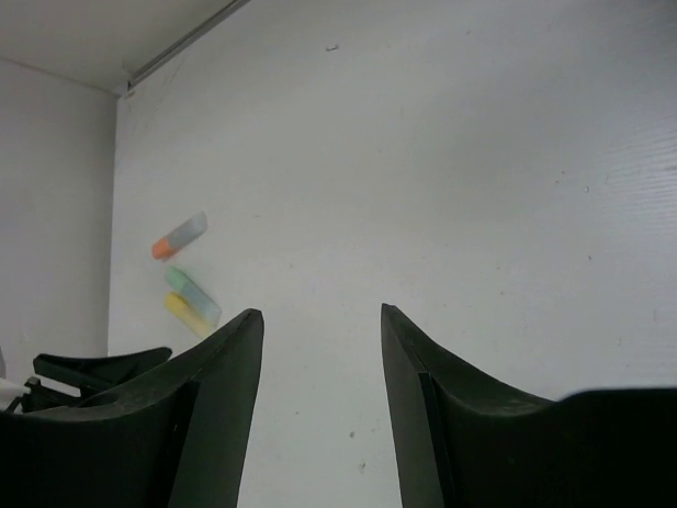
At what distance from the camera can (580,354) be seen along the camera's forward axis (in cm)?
26.9

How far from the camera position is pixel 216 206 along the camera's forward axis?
1.777ft

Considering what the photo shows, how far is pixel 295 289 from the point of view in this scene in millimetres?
440

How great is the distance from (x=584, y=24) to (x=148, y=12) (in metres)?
0.55

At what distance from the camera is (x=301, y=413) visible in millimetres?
421

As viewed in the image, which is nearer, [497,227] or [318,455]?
[497,227]

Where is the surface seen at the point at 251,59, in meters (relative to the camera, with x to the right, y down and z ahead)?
(-0.103, -0.232, 0.517)

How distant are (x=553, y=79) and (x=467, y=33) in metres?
0.08

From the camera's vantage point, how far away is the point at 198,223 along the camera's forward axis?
1.831 ft

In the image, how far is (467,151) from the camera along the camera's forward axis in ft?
1.08

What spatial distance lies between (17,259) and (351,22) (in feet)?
2.06

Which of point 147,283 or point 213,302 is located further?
point 147,283

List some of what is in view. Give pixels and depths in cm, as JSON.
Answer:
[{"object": "orange-capped", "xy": [179, 236], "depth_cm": 57.1}]

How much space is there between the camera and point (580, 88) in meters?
0.28

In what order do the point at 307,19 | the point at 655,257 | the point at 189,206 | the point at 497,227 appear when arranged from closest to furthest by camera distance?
1. the point at 655,257
2. the point at 497,227
3. the point at 307,19
4. the point at 189,206

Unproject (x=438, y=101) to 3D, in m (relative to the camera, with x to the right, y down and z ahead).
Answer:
(0.080, -0.123, 0.350)

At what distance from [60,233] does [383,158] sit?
62.2cm

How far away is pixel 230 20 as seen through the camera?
555 mm
